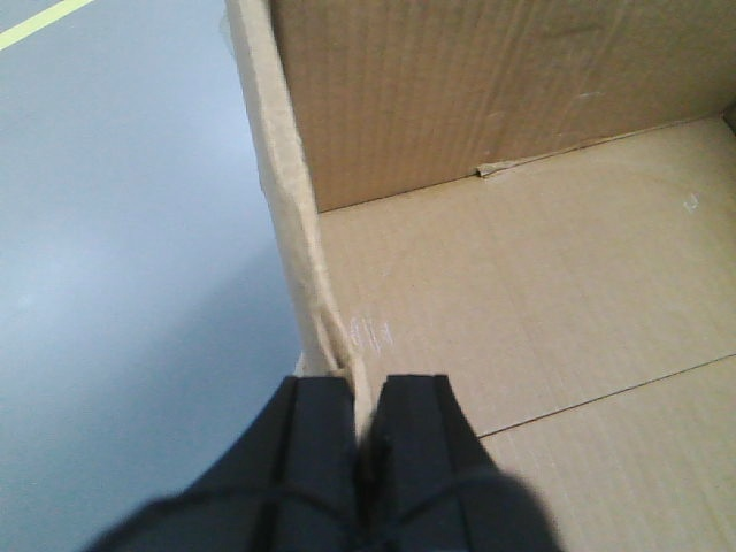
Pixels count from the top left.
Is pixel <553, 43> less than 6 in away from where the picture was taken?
No
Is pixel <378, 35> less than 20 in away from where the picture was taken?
Yes
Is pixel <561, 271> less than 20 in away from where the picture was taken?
Yes
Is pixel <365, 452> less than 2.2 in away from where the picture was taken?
No
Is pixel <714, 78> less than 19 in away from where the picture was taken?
Yes
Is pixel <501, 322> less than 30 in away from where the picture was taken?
Yes
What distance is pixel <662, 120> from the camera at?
Approximately 14 in
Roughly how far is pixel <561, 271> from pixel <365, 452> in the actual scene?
Approximately 11 in
